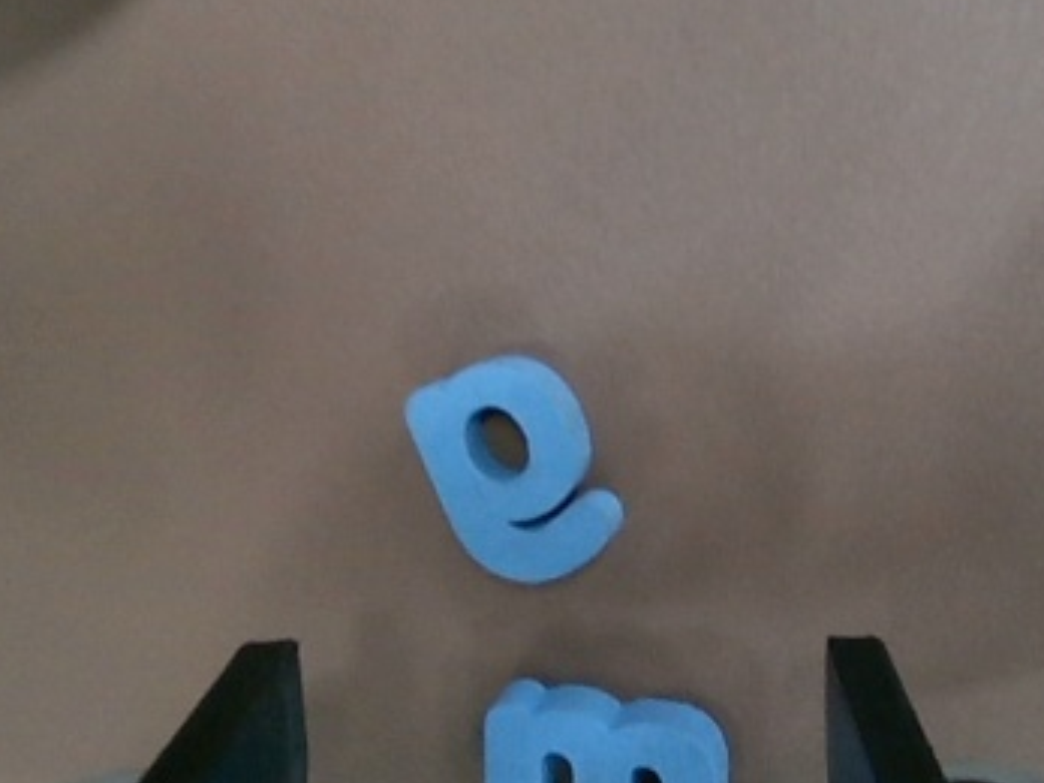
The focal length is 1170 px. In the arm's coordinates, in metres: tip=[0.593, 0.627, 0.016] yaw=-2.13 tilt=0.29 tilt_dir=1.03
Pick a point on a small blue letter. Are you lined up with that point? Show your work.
Small blue letter: at (528, 525)
Where the gripper would land: (594, 637)
Gap right in the image: about -0.008 m
Gap up in the image: about 0.020 m
Image right, in the arm's axes = (cos(yaw), sin(yaw)) = (cos(-2.13), sin(-2.13)) = (-0.531, -0.848)
Image up, in the arm's axes = (-sin(yaw), cos(yaw)) = (0.848, -0.531)
Move = gap right * image right + gap up * image up = -0.008 * (-0.531, -0.848) + 0.020 * (0.848, -0.531) = (0.021, -0.004) m
Target = tip + move = (0.593, 0.627) + (0.021, -0.004) = (0.614, 0.623) m
Distance to move = sqrt(0.021^2 + (-0.004)^2) = 0.021 m
Lined up (within 0.02 m)? 0.021 >= 0.02, so no
